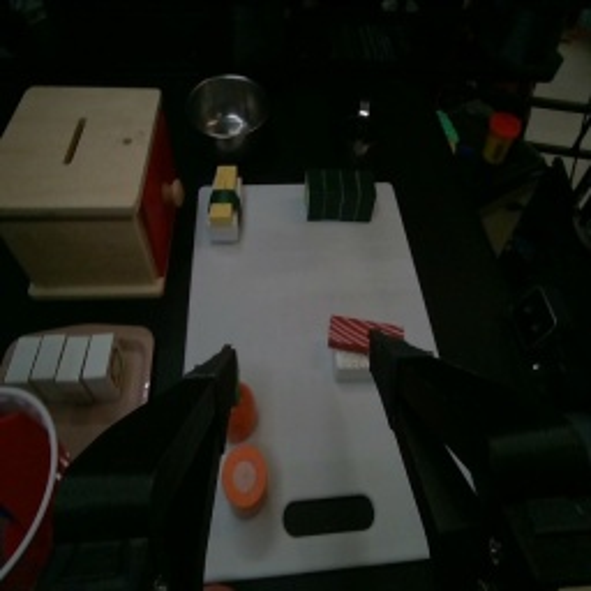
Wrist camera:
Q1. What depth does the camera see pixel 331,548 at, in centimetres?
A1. 28.8 cm

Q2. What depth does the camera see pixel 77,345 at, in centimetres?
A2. 31.5 cm

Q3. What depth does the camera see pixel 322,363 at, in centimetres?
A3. 36.2 cm

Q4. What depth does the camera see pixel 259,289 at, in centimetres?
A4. 39.7 cm

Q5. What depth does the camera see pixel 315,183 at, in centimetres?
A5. 42.5 cm

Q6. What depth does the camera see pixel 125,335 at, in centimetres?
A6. 35.9 cm

